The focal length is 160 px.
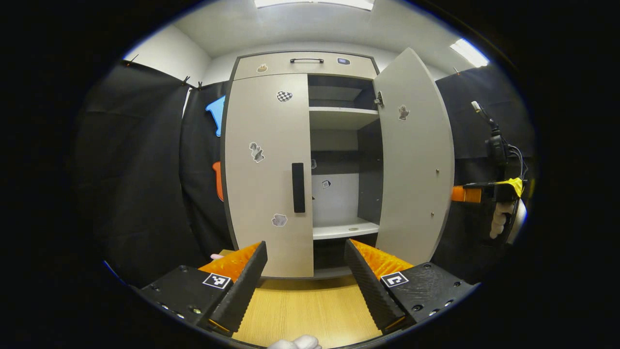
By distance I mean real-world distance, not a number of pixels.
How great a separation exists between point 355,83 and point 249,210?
600mm

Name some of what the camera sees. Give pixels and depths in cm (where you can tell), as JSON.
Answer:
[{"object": "wooden table", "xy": [310, 310]}, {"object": "beige shoe cabinet", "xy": [305, 65], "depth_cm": 38.0}]

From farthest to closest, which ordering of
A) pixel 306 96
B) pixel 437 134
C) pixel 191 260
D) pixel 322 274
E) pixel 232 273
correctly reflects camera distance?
pixel 191 260 → pixel 322 274 → pixel 306 96 → pixel 437 134 → pixel 232 273

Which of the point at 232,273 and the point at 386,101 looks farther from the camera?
the point at 386,101

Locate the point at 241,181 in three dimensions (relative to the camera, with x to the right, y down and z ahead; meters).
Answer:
(-0.185, 0.014, 0.403)

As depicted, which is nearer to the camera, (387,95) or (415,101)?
(415,101)

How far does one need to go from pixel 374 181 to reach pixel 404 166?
0.220m

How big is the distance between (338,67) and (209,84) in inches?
39.16

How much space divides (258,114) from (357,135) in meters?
0.482

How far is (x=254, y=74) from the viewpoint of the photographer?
37.3cm

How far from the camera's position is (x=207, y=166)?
817 millimetres

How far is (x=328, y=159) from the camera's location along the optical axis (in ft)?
2.329

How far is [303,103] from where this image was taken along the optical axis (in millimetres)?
393

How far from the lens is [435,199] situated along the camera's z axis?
22.2cm

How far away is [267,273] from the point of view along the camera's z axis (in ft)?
1.503

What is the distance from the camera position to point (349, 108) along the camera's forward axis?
42.1 cm

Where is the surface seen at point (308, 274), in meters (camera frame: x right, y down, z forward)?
(0.001, 0.402, 0.464)

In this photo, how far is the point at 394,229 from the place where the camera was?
37.2 centimetres
